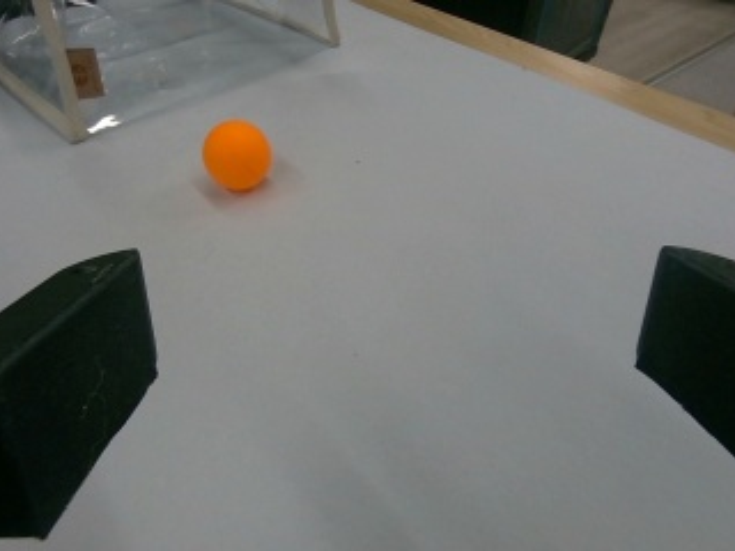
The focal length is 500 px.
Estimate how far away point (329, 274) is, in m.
0.258
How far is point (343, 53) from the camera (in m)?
0.449
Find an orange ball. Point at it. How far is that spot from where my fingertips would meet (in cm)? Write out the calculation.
Where the fingertips would meet: at (399, 304), depth: about 11.2 cm
Orange ball: at (237, 154), depth: about 28.2 cm
Ahead = object depth - fingertip depth = 28.2 - 11.2 = 17.0 cm
Right of the fingertips: about -7.8 cm
Down from the fingertips: about -7.5 cm
Straight-line distance = sqrt(ahead^2 + right^2 + down^2) = sqrt(17.0^2 + (-7.8)^2 + (-7.5)^2) = 20.2 cm
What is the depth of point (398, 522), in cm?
17.3
